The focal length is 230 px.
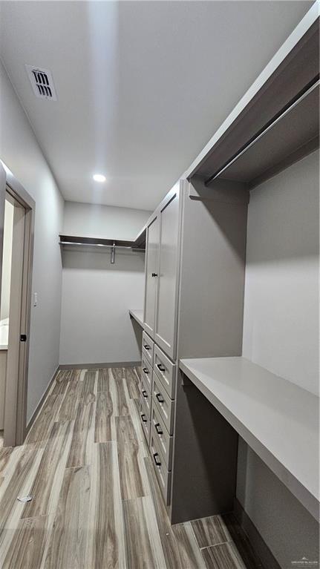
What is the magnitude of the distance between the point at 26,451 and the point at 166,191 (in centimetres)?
306

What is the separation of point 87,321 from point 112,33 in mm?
3249

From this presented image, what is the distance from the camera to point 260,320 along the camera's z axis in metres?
1.30

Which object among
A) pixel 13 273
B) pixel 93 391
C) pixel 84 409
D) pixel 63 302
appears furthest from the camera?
pixel 63 302

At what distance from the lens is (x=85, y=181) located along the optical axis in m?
2.85

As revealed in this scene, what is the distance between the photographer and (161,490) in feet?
4.97

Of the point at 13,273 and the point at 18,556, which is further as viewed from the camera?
the point at 13,273

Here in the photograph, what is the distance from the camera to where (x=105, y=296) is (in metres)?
3.75

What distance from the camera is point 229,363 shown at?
1.33 metres

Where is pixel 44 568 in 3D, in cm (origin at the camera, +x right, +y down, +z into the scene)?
(-54, 133, 109)

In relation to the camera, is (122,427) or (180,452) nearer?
(180,452)

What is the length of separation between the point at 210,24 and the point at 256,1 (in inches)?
7.8

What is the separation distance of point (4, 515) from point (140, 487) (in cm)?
80

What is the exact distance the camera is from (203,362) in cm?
132

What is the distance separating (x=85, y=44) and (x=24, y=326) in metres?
1.90

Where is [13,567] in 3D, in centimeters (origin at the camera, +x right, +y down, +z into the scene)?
(-69, 133, 109)

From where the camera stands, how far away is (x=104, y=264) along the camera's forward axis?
3730 mm

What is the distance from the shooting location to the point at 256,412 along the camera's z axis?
82 centimetres

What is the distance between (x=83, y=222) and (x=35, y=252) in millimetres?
1705

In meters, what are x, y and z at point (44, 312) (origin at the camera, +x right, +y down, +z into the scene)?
(-1.27, 0.31, 2.57)

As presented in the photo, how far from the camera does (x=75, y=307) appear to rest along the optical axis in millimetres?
3627

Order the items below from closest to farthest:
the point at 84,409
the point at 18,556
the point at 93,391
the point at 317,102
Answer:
the point at 317,102 < the point at 18,556 < the point at 84,409 < the point at 93,391

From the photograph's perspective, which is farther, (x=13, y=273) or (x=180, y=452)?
(x=13, y=273)
